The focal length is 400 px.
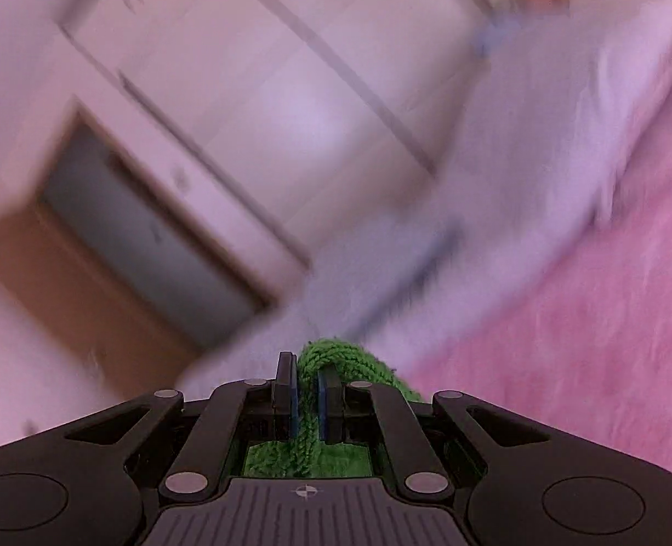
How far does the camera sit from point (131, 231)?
234.8 centimetres

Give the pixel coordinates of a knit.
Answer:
(340, 368)

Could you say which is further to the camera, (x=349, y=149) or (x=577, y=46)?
(x=349, y=149)

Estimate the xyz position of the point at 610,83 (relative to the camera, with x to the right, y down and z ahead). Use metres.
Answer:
(0.486, -0.324, 0.544)

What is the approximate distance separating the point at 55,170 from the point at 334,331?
230.6cm

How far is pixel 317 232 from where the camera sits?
7.881 ft

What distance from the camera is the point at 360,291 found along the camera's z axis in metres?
0.916

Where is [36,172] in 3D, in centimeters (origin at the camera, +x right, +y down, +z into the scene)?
(-195.1, -66.7, 212.8)

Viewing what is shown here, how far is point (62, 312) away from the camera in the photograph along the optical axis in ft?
6.208

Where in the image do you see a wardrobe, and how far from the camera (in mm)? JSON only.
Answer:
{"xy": [252, 68], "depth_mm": 1959}

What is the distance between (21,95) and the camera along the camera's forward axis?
5.812 feet

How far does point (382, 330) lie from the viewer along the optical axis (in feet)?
2.826

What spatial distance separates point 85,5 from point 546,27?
2383mm

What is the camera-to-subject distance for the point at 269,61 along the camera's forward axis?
1.942m

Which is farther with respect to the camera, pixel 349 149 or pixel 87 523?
pixel 349 149

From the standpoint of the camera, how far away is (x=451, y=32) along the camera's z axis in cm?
183.6

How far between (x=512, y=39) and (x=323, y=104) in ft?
4.151

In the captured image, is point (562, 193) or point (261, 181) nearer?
point (562, 193)

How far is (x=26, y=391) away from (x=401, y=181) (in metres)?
2.303
